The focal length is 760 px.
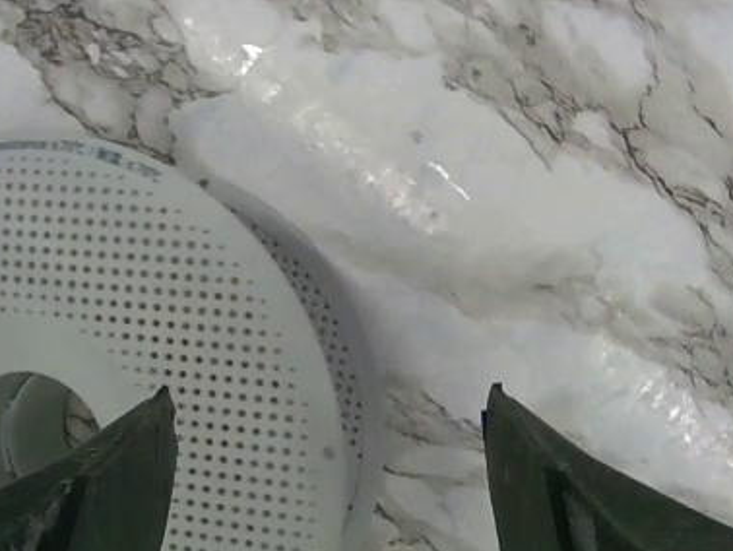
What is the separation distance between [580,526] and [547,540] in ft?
0.049

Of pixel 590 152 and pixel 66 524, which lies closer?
pixel 66 524

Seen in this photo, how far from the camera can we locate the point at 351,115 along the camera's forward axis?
0.275m

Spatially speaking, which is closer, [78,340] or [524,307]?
[78,340]

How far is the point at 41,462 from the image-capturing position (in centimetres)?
28.1

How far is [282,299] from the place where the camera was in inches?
8.31

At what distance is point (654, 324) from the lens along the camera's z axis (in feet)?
0.835

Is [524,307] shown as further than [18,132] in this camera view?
Yes

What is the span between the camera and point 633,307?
0.256 m

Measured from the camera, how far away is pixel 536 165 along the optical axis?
263 mm

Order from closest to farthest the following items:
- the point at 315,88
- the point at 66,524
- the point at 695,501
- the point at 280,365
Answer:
1. the point at 66,524
2. the point at 280,365
3. the point at 695,501
4. the point at 315,88

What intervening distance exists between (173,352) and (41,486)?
0.398ft

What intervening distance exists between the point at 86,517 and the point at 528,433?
0.066 meters

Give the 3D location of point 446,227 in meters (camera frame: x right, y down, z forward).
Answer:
(0.028, -0.016, 0.268)

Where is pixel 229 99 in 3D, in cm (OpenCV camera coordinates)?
(-5.1, -6.5, 28.4)

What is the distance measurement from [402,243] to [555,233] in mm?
53

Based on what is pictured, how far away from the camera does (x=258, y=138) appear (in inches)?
11.10

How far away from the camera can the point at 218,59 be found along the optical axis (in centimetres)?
28.5

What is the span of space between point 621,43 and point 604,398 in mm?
119

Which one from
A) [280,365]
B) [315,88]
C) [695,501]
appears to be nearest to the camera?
[280,365]

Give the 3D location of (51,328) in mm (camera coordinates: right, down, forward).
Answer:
(-94, 16, 224)

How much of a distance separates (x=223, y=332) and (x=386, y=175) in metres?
0.091

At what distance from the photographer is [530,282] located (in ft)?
0.862
